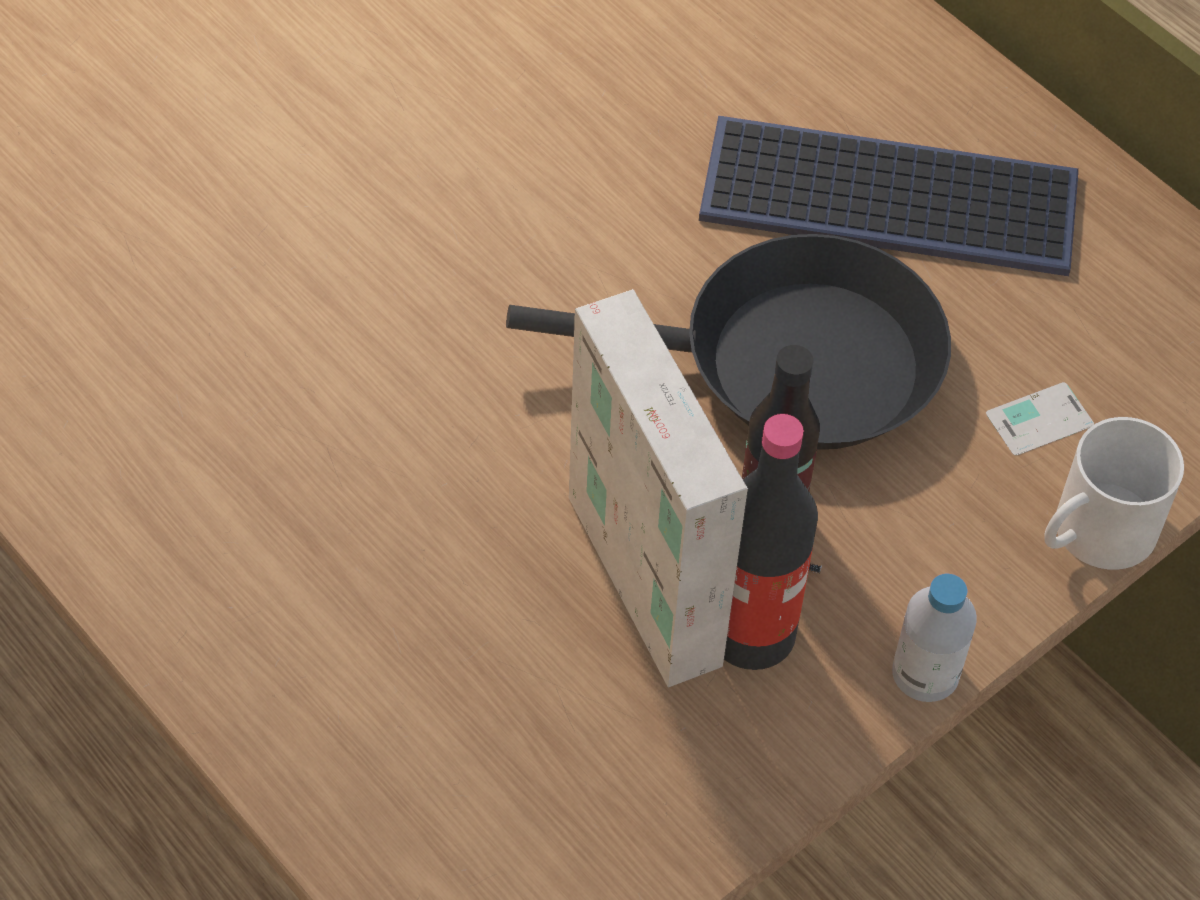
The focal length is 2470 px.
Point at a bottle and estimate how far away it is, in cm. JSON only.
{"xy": [772, 552], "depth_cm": 195.5}
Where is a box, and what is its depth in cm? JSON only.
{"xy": [653, 487], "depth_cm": 193.4}
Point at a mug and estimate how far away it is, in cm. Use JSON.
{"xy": [1124, 475], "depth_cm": 220.7}
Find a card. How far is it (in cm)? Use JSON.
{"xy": [1039, 418], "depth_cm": 226.6}
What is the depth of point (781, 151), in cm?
242.2
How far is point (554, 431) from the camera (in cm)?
224.3
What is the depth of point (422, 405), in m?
2.256
